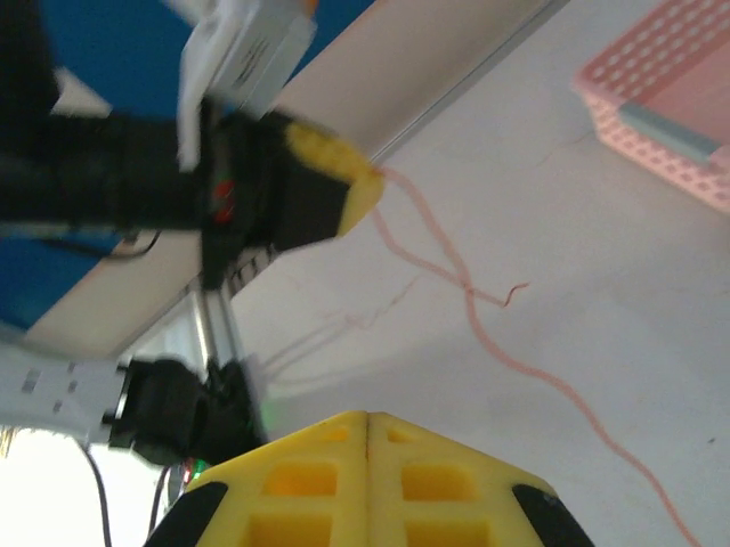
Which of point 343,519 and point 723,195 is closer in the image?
point 343,519

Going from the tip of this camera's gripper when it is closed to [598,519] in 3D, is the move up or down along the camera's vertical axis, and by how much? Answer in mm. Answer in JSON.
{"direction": "down", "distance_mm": 125}

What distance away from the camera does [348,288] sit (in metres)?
0.520

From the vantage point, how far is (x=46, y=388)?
1.188 feet

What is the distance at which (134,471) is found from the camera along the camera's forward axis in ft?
1.858

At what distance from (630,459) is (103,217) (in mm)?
341

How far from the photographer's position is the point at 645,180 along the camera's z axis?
0.386 meters

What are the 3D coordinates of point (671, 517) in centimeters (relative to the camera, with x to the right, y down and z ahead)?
(18.6, 14.8, 26.8)

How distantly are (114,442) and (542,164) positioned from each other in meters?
0.477

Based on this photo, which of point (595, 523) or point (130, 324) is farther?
point (130, 324)

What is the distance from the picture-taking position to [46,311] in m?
0.654

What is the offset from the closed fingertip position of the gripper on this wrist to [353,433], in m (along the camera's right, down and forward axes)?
(-0.003, -0.005, -0.014)

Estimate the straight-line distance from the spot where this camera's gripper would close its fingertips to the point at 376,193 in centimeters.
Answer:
17.1

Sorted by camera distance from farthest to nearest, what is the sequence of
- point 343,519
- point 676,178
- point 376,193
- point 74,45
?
point 74,45, point 676,178, point 376,193, point 343,519

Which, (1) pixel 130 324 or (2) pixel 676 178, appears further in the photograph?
(1) pixel 130 324

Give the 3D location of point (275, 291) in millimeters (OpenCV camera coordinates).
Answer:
(-115, 23, 592)

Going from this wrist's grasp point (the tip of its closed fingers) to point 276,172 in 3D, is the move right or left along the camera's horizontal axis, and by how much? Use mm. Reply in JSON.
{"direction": "left", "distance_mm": 43}

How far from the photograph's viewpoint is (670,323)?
321 mm

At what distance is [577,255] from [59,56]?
0.565m

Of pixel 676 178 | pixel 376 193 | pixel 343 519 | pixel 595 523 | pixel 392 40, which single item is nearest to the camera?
pixel 343 519

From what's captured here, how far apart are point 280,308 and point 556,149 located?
366 millimetres

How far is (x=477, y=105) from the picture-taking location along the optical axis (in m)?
0.560

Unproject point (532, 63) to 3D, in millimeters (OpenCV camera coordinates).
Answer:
(207, -258, 544)

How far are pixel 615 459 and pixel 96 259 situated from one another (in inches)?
26.09

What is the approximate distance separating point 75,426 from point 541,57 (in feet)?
2.036

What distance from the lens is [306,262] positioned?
0.588 m

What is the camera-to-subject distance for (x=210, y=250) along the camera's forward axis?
0.199 metres
